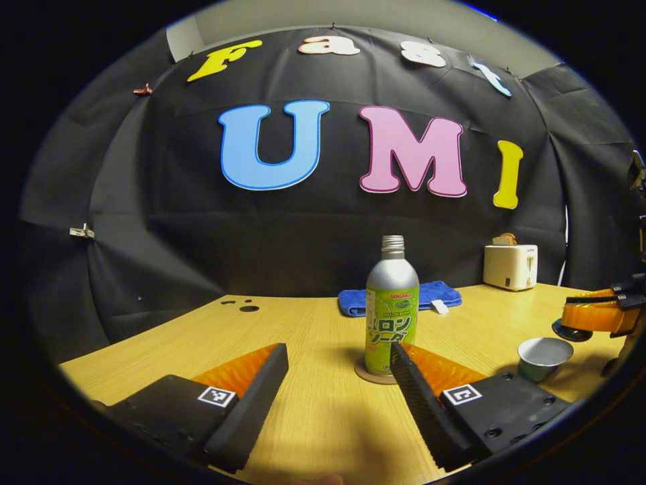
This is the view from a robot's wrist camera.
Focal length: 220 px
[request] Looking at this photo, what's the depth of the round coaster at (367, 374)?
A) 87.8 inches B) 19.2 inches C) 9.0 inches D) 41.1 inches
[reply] C
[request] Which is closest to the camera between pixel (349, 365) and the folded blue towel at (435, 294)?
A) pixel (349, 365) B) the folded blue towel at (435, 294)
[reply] A
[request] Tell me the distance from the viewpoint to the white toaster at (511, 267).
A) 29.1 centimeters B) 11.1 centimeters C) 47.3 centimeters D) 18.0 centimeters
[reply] C
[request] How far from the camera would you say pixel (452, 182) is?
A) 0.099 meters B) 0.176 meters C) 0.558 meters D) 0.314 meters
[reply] C
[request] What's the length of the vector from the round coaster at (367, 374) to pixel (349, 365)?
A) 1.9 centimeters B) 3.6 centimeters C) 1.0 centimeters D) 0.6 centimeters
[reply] B
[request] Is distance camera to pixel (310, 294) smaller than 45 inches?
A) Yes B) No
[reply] A
